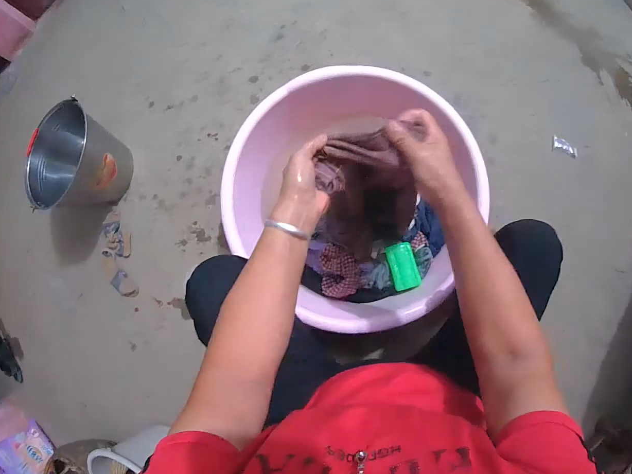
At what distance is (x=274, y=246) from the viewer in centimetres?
37.1

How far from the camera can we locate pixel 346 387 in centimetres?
40.6

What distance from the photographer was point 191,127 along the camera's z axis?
0.881 metres

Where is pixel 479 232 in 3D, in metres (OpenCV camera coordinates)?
(0.183, -0.005, 0.323)

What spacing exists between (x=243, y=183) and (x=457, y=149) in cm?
46.5

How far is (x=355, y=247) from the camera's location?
0.678m

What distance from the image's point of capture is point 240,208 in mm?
674

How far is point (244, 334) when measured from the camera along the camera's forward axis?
0.328 meters

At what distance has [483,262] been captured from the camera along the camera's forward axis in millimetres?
313

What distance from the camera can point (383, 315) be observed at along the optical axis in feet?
1.978

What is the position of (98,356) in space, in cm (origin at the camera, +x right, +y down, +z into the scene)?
(-65.9, 36.1, 73.5)

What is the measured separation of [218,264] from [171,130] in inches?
26.61

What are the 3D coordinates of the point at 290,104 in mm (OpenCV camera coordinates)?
(-58, -291, 655)

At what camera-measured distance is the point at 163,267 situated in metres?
0.884
